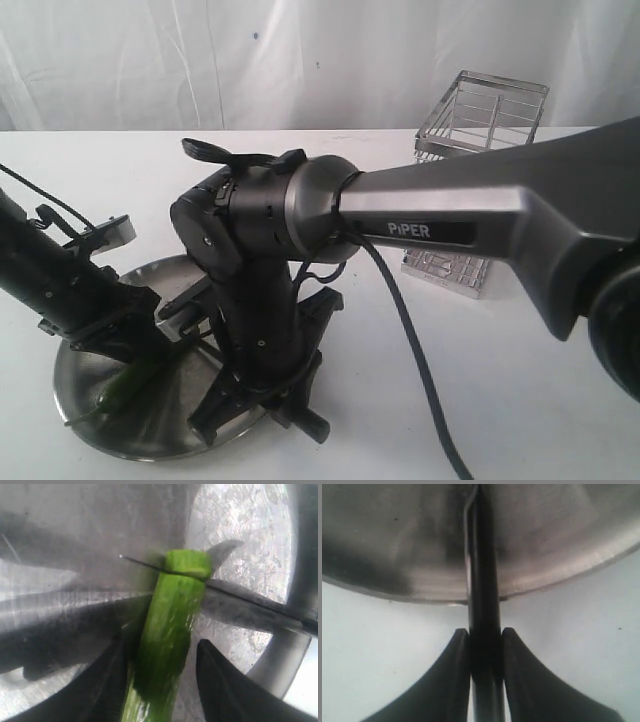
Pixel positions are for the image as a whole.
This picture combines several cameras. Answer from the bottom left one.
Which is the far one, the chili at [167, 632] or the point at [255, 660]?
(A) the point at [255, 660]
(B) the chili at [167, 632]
A

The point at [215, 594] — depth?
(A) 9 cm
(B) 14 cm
B

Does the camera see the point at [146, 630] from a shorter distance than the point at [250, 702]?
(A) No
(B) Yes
A

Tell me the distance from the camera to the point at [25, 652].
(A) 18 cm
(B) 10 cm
B

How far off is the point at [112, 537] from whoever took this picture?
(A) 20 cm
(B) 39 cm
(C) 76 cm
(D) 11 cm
D

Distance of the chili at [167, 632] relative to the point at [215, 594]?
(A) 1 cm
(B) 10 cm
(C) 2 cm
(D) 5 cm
D

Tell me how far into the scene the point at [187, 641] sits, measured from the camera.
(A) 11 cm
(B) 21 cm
A

